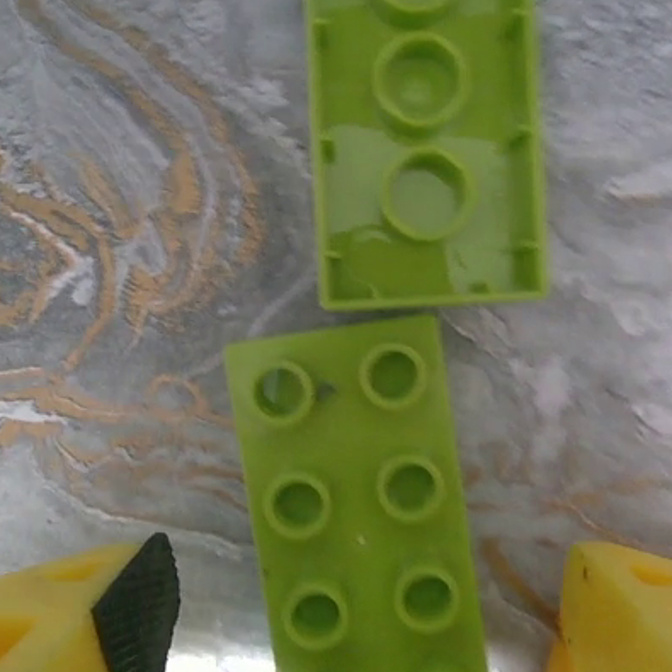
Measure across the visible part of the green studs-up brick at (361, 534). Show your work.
Actual size ≈ 3.1 cm
Edge pixels: (257, 551), (465, 518)
Size in pixels = sqrt((465 - 257)^2 + (551 - 518)^2) = 211 px
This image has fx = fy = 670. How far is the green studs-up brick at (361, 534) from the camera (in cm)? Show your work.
Distance = focal length * actual size / size in pixels = 670 * 3.1 / 211 = 9.8 cm
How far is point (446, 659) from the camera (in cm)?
9.9
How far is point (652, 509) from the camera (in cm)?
10.8
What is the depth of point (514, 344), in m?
0.107
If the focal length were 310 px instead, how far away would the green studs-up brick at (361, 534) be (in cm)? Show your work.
Distance = focal length * actual size / size in pixels = 310 * 3.1 / 211 = 4.6 cm
